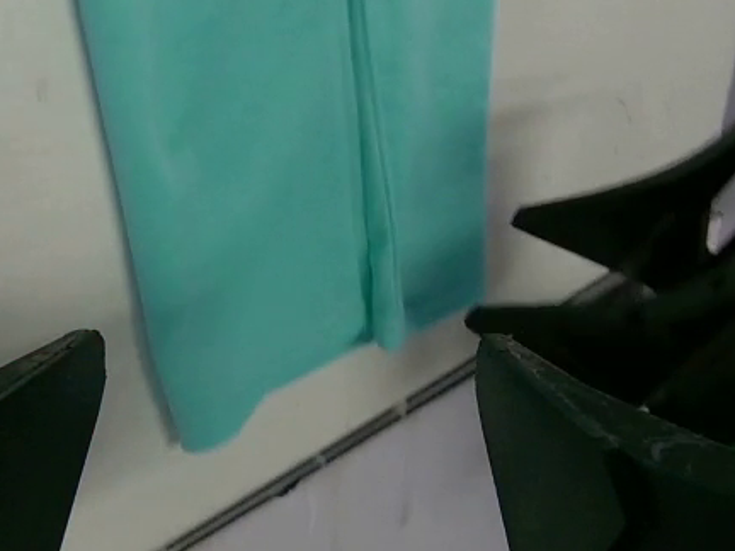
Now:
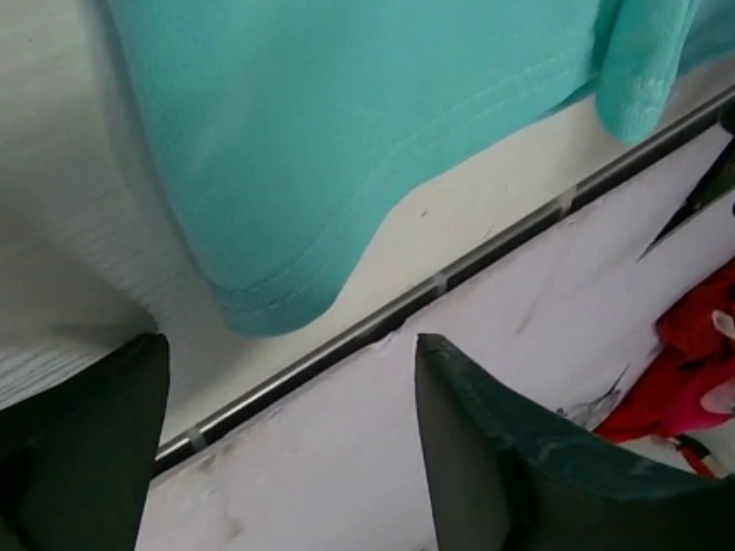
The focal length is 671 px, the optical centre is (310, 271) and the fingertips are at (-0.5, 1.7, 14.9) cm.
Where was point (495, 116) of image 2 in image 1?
[321, 344]
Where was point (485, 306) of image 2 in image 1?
[363, 486]
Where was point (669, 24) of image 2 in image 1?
[388, 292]
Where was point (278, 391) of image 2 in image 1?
[217, 526]
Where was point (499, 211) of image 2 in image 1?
[350, 411]
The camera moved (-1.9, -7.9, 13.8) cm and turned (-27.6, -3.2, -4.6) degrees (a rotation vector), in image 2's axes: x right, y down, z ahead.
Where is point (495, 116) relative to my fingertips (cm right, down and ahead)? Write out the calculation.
Match in image 1: (321, 344)
Lens distortion: small
Corrected for the turn = (321, 344) rotated by (27.6, 3.2, 4.6) degrees = (369, 11)
Disparity in x = 369 - 495 = -126 px
Pixels from centre = 369 - 310 = 59 px
Depth = (focal length * move right - pixels from centre * move ahead) / disparity = (671 * (-1.9) - 59 * 13.8) / (-126) = (-1274.9 - 814.2) / (-126) = -2089.1 / (-126) = 16.6 cm
Right of the camera = (x - centre x) * depth / focal length = (495 - 310) * 16.6 / 671 = 4.6 cm
Down from the camera = (y - centre y) * depth / focal length = (116 - 271) * 16.6 / 671 = -3.8 cm
Offset = (right, down, depth) - fingertips = (4.6, -3.8, 16.6) - (-0.5, 1.7, 14.9) = (5.1, -5.5, 1.7) cm
Between the fingers? no
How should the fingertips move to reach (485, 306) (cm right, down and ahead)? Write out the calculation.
Match in image 1: (363, 486)
Lens distortion: small
Corrected for the turn = (363, 486) rotated by (27.6, 3.2, 4.6) degrees = (395, 160)
Disparity in y = 160 - 306 = -146 px
Pixels from centre = 160 - 271 = -111 px
Depth = (focal length * move down - pixels from centre * move ahead) / disparity = (671 * (-7.9) - (-111) * 13.8) / (-146) = (-5300.9 - (-1531.8)) / (-146) = -3769.1 / (-146) = 25.8 cm
Right of the camera = (x - centre x) * depth / focal length = (485 - 310) * 25.8 / 671 = 6.7 cm
Down from the camera = (y - centre y) * depth / focal length = (306 - 271) * 25.8 / 671 = 1.3 cm
Offset = (right, down, depth) - fingertips = (6.7, 1.3, 25.8) - (-0.5, 1.7, 14.9) = (7.2, -0.4, 10.9) cm
Between the fingers? no
